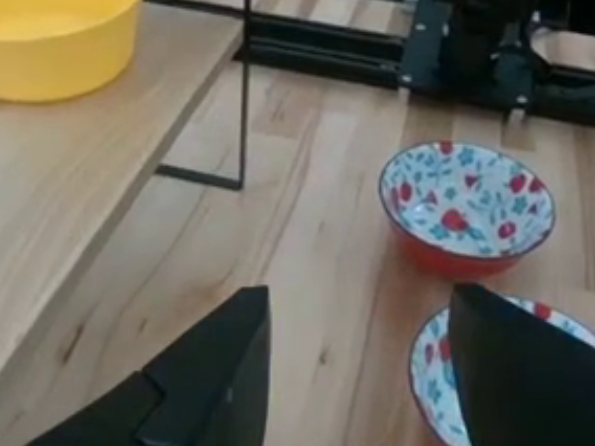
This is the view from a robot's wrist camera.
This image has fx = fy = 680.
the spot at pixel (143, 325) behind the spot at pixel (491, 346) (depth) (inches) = 13.9
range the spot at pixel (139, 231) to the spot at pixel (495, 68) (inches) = 14.6
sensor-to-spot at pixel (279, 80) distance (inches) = 26.2
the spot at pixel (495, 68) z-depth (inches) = 25.3
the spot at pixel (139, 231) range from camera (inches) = 19.8
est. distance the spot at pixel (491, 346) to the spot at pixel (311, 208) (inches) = 17.5
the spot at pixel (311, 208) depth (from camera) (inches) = 21.0
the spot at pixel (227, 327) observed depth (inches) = 3.5
